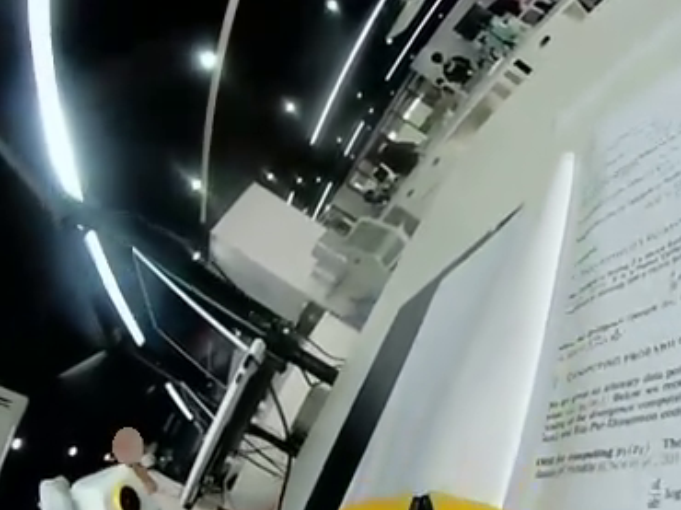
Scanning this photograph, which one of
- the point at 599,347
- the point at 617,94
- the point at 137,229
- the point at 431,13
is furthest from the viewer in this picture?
the point at 431,13

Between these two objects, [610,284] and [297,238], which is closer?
[610,284]

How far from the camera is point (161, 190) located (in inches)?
147.71

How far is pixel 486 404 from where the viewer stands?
0.142 m

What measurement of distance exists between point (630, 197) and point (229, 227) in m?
4.925

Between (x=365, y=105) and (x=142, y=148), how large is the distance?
3.050 m

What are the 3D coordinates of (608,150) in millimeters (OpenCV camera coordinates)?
(140, -65, 171)

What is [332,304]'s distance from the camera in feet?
14.191

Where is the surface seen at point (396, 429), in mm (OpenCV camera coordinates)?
(34, 110, 226)

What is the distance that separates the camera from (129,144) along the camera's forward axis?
9.899 feet

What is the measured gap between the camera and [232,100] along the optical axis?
3.850 metres

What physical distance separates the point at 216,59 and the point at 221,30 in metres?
0.305

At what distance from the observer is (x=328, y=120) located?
523.7 centimetres

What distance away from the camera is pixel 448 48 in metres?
4.730

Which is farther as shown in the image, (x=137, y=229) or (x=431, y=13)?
(x=431, y=13)

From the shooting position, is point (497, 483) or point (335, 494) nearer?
point (497, 483)

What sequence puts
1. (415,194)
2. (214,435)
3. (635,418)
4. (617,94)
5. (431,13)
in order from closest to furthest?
(635,418) → (617,94) → (214,435) → (415,194) → (431,13)

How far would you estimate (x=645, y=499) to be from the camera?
49mm

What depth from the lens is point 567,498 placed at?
6.9 cm

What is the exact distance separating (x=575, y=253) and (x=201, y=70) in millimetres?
3603

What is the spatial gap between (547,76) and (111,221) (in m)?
0.757

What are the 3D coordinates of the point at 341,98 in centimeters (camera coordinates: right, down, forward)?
(-6.1, -220.1, 516.7)

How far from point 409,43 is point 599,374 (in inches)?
228.47
